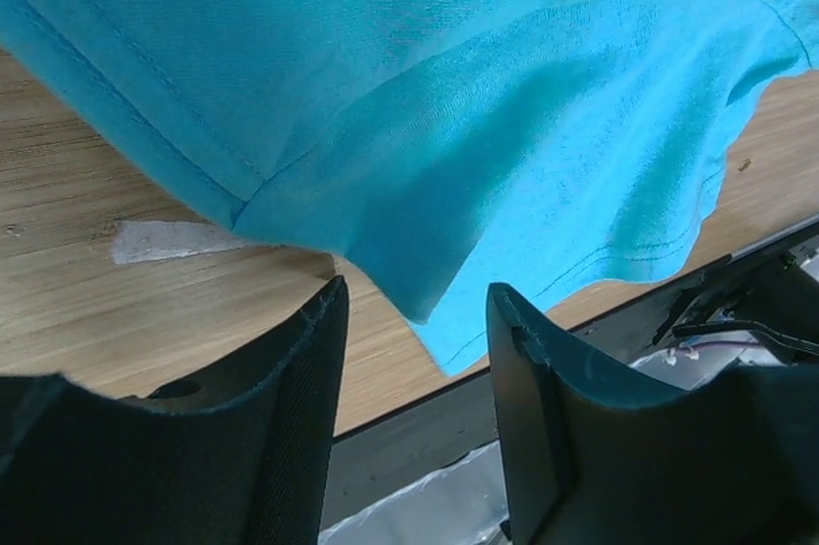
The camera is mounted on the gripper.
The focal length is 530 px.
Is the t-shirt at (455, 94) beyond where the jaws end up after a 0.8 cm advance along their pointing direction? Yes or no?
Yes.

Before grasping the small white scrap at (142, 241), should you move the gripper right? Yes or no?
No.

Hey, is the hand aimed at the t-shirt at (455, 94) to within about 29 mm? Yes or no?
No.

